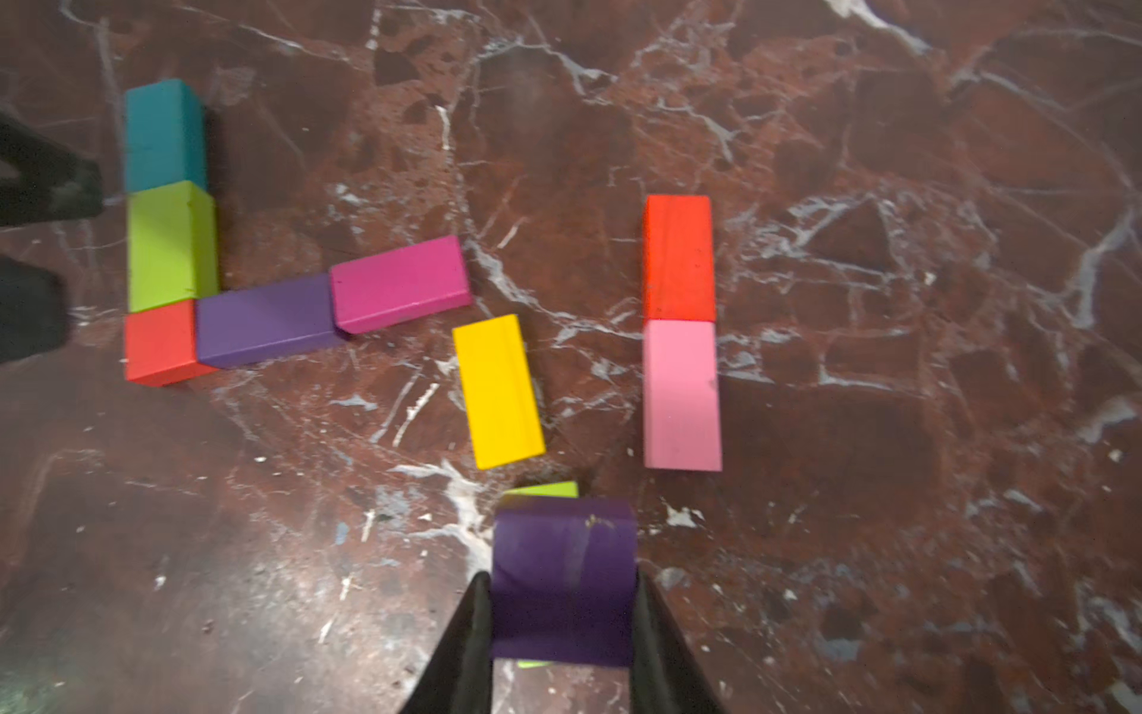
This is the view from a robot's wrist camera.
- Compared to 2 inches, is the yellow bar at (500, 390) wider?
- no
- How wide does the magenta bar at (399, 282) measure, in inches?
- It's about 1.2 inches across.
- How long is the magenta bar at (399, 282) please, in inches?
- Around 2.4 inches, longest side.
- which one closer to camera, the pink bar at (681, 395) or the purple cube at (564, 557)?
- I'd say the purple cube.
- Tell me the actual length of the yellow bar at (500, 390). Measure in inches.
- Roughly 2.3 inches.
- Give me the direct distance from the purple cube at (564, 557) to the red cube at (161, 342). Measure in inches.
- 8.1 inches
